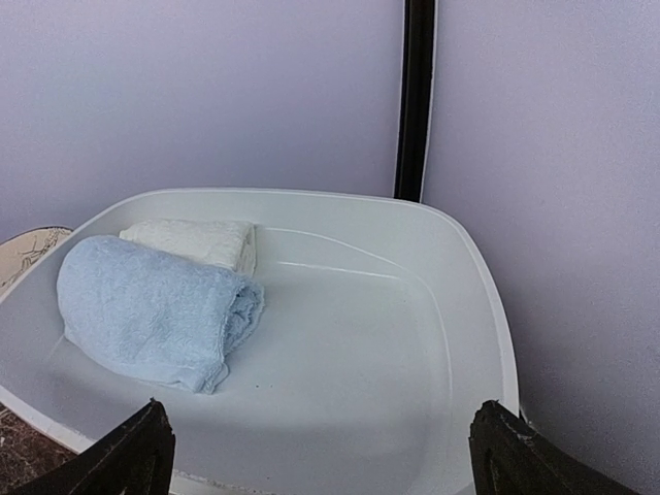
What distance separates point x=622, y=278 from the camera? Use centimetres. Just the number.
16.4
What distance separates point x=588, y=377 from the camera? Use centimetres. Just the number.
18.5
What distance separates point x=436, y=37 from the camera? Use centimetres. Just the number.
37.2
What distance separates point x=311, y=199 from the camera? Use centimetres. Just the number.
33.2
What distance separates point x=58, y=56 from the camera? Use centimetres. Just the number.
33.2
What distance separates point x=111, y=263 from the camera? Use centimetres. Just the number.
24.7
